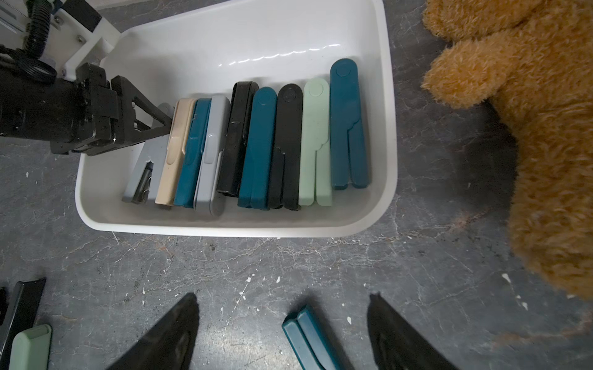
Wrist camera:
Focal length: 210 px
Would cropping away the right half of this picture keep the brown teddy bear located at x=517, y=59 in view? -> no
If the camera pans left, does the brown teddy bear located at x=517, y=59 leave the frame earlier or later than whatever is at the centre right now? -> earlier
